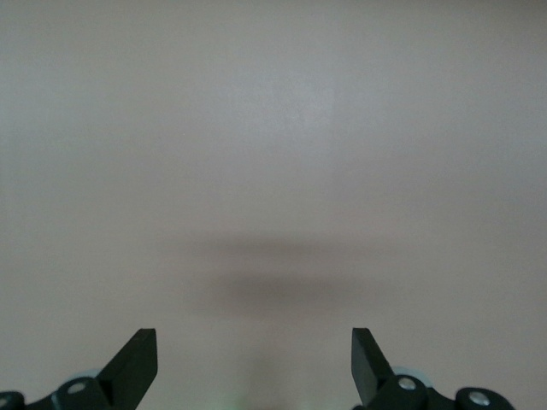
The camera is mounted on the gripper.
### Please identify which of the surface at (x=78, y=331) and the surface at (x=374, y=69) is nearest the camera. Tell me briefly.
The surface at (x=374, y=69) is closest.

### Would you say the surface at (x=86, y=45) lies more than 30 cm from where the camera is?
yes

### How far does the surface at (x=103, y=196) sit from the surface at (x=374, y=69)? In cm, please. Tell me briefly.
I get 55.4 cm.

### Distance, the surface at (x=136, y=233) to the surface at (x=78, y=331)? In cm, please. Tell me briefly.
The distance is about 25.2 cm.

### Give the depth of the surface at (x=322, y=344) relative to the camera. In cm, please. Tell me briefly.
The surface at (x=322, y=344) sits about 65.1 cm away.

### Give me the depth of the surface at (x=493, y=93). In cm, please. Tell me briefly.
56.5 cm.

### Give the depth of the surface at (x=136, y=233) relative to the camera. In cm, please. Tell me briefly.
Around 64.5 cm.

